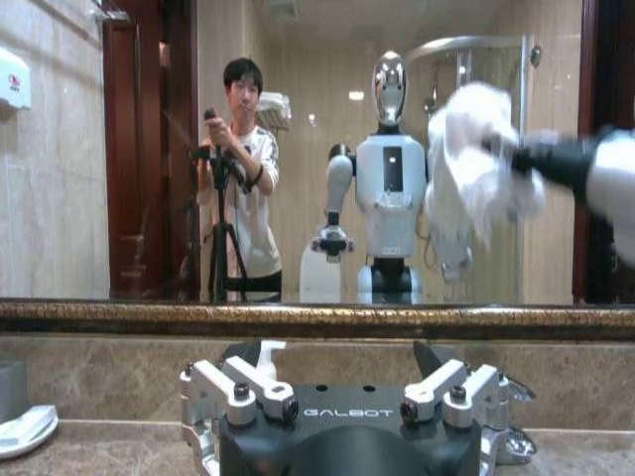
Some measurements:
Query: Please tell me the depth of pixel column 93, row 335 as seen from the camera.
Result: Roughly 60.0 cm from the viewpoint.
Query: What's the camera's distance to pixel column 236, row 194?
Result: The camera is 153.1 cm from pixel column 236, row 194.
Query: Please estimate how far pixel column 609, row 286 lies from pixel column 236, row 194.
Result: Approximately 184.9 cm.
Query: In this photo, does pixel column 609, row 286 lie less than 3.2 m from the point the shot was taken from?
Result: Yes
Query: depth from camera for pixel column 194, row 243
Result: 159.8 cm from the camera.
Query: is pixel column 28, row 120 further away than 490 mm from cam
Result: Yes
